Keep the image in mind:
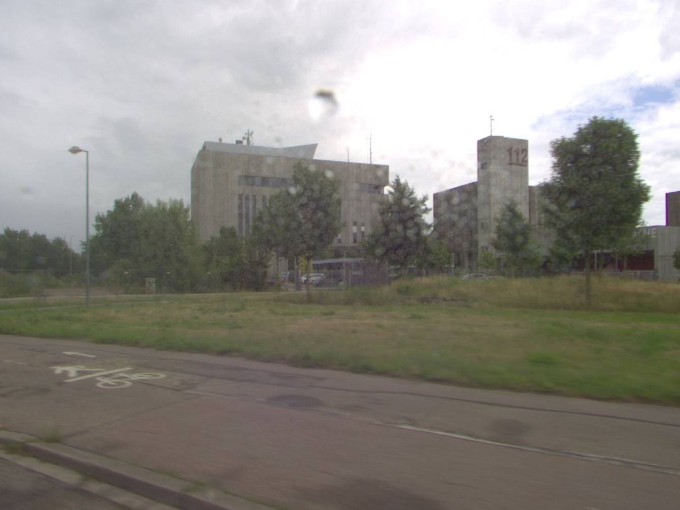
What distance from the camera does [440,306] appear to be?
2093 centimetres

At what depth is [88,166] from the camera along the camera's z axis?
77.0 ft

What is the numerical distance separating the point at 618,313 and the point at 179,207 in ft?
129

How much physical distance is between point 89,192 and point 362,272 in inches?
1314

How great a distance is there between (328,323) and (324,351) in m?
6.33

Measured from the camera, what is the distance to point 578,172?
60.8 feet

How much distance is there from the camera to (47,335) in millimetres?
11200

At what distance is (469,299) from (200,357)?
1707cm

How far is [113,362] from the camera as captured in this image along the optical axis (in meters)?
7.96

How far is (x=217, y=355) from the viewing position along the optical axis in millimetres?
8526

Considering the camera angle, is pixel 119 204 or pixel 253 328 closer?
pixel 253 328

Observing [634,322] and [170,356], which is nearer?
[170,356]

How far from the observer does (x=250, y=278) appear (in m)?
47.3

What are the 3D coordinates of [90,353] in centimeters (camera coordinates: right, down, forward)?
(-447, 170, 890)

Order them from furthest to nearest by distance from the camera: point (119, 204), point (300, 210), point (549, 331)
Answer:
point (119, 204) > point (300, 210) > point (549, 331)

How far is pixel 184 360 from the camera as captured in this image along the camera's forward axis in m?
7.99

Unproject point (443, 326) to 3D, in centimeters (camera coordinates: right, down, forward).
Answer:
(276, 183, 1332)

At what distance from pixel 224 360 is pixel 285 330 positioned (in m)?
4.08

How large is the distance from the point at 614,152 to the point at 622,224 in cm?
256

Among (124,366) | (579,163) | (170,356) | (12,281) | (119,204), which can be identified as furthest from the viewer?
(12,281)

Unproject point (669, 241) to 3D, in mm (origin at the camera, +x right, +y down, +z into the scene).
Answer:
(48079, -1819, 73930)

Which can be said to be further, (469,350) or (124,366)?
(469,350)

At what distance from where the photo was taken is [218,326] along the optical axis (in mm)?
13342
